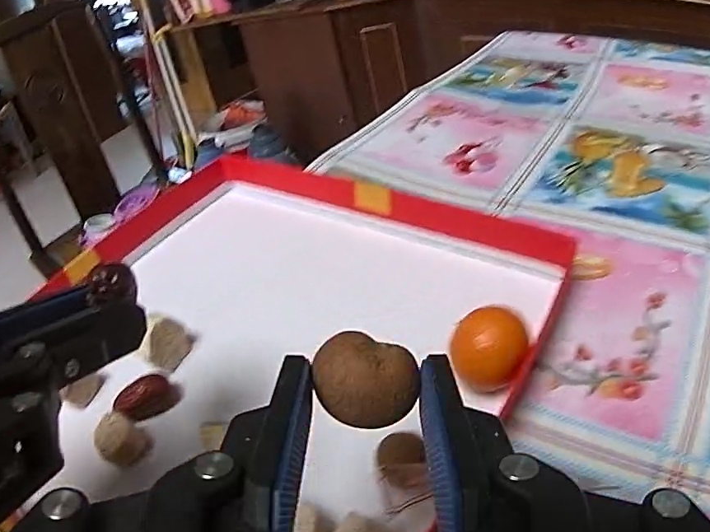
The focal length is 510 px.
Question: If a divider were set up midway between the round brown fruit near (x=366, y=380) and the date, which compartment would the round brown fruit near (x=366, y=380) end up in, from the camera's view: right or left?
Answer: right

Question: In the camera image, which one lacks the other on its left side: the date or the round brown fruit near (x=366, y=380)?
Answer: the date

